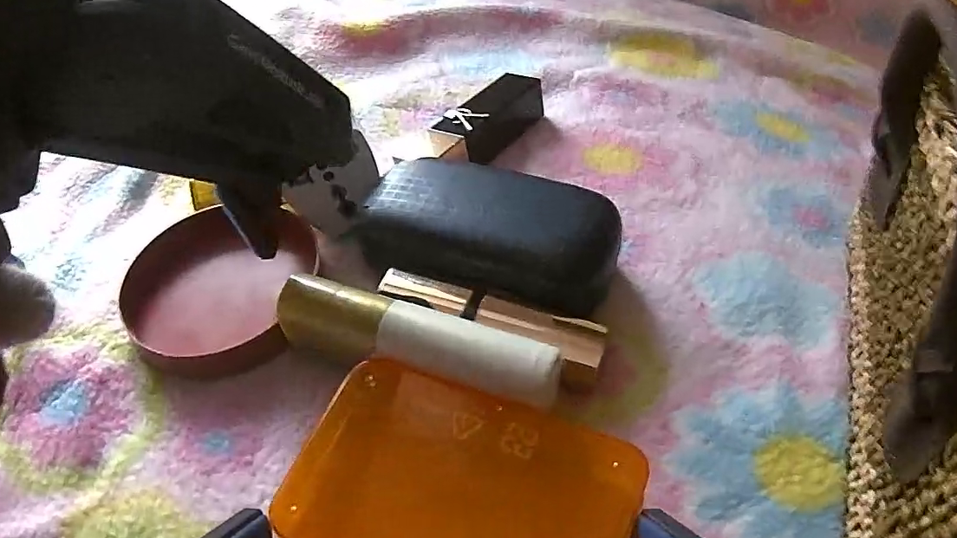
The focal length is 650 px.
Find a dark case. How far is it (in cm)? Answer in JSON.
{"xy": [528, 238], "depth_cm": 19.4}
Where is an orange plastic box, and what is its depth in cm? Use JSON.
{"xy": [485, 515], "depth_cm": 13.6}
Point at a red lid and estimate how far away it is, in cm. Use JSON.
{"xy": [196, 301], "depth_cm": 21.9}
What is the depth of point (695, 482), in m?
0.17
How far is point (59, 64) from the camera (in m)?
0.10
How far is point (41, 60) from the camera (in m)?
0.10
